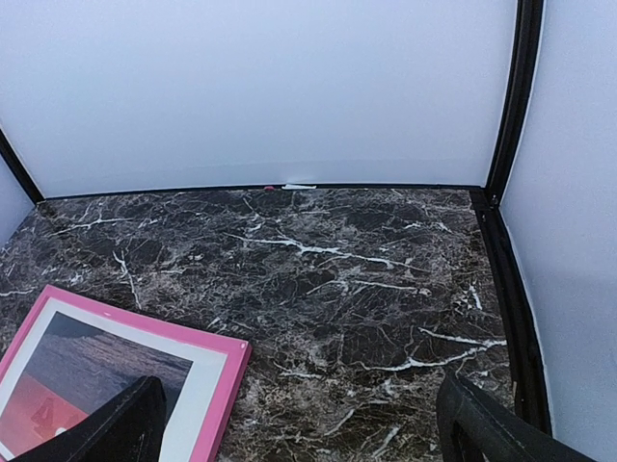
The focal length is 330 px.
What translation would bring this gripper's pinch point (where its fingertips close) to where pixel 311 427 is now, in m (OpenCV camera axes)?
(0.013, 0.160, 0.221)

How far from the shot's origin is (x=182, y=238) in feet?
1.820

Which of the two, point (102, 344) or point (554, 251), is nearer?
point (554, 251)

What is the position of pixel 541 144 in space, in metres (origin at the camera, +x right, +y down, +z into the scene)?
(0.354, -0.127, 0.383)

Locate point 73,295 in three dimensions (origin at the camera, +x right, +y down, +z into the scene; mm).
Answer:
(-387, 110, 469)

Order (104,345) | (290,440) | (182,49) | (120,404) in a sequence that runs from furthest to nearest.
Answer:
(182,49) → (104,345) → (290,440) → (120,404)

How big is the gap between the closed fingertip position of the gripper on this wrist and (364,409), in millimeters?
277

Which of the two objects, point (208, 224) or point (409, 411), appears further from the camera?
point (208, 224)

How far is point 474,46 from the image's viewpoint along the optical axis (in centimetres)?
39.3

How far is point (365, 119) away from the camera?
52.0cm

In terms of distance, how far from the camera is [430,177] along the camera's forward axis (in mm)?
575

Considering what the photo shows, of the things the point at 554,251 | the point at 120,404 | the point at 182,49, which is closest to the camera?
the point at 120,404

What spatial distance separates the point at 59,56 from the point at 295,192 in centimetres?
56.8

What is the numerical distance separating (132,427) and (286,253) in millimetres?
425

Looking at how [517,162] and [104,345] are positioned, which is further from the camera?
[517,162]

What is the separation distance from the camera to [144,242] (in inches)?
22.20

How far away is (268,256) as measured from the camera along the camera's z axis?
19.61 inches

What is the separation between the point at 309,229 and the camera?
1.722 feet

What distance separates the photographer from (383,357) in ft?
1.183

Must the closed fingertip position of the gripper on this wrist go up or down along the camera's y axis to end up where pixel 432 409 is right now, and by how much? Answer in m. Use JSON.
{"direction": "down", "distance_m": 0.143}

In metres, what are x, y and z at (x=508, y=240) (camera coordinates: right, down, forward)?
(0.357, 0.014, 0.489)

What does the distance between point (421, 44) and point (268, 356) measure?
18.97 inches

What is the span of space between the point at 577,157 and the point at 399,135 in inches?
11.70

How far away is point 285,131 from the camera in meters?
0.558

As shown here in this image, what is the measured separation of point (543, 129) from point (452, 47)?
18.0 cm

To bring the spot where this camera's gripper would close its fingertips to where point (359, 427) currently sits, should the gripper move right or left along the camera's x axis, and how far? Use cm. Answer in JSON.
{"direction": "right", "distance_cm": 6.3}

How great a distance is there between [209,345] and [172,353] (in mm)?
56
